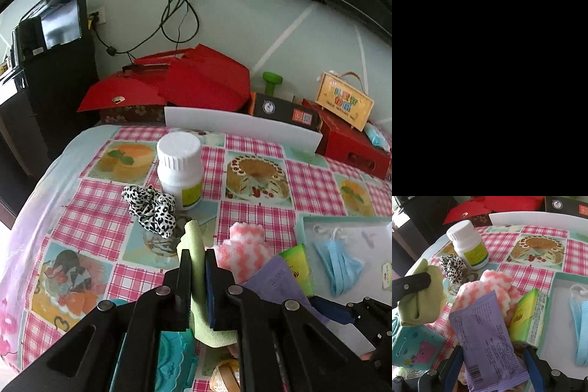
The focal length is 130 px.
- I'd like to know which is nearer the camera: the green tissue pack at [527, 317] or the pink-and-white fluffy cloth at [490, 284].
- the green tissue pack
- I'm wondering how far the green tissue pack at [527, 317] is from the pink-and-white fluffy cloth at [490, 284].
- 6.4cm
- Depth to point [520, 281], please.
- 21.1cm
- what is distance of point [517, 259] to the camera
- 24.7cm
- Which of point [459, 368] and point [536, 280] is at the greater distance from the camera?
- point [536, 280]
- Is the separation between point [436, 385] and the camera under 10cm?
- yes
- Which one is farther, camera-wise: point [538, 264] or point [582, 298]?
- point [538, 264]
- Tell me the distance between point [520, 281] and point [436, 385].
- 19.2cm
